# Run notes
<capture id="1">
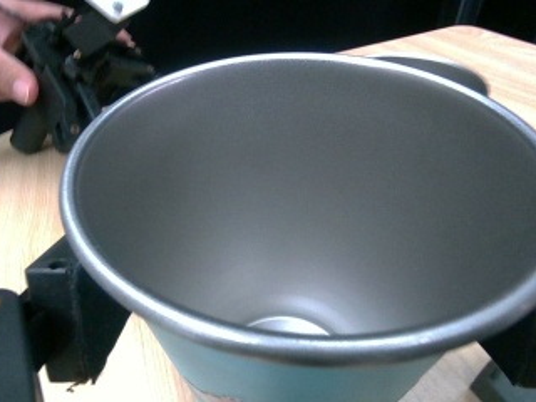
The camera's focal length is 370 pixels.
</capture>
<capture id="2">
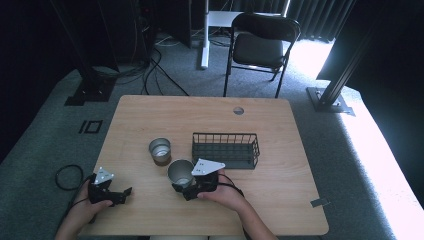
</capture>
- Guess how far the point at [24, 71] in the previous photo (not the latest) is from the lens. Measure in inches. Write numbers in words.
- Nine inches
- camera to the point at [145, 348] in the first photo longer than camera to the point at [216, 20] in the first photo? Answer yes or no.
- No
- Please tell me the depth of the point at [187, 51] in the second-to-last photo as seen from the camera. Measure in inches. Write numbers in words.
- Forty-one inches
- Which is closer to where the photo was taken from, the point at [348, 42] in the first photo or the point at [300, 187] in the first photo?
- The point at [300, 187] in the first photo
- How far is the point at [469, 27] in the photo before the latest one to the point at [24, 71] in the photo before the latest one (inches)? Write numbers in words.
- Twenty-one inches
